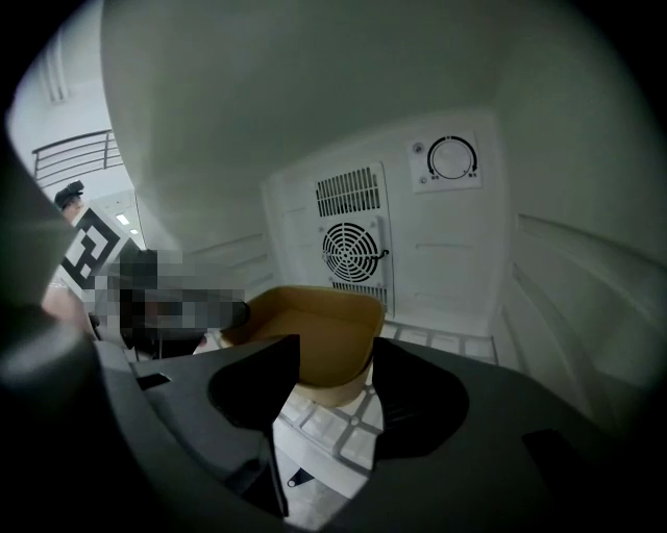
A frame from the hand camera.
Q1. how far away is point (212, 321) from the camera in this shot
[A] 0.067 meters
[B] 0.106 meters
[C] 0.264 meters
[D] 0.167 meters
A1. B

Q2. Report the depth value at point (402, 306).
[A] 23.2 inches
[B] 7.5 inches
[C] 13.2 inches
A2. B

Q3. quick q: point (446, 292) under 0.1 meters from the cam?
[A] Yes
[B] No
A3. B

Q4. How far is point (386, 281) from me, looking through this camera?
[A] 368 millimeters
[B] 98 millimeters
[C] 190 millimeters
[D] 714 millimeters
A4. C

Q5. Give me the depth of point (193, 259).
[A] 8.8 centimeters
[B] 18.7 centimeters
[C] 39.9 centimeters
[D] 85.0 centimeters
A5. B

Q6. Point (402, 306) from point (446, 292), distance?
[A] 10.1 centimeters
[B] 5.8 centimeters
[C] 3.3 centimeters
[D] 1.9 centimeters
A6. B

